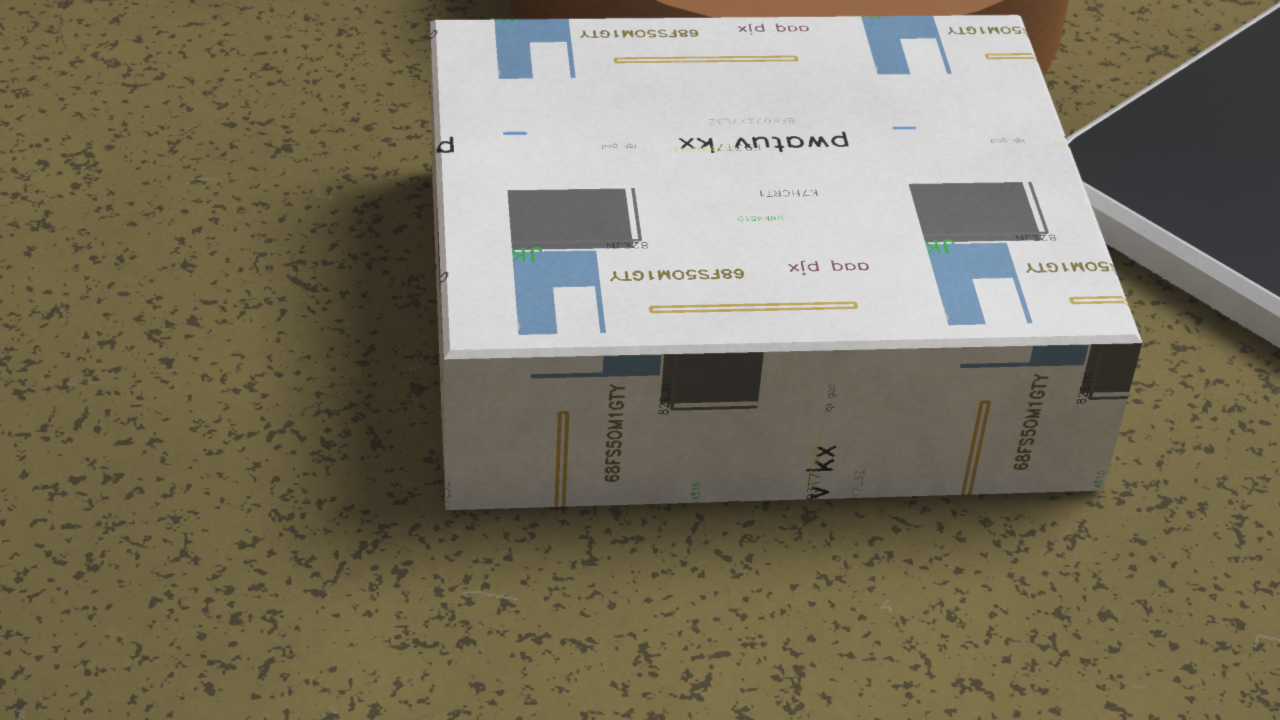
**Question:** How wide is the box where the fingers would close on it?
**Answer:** about 4 inches

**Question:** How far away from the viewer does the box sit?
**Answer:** about 12 inches

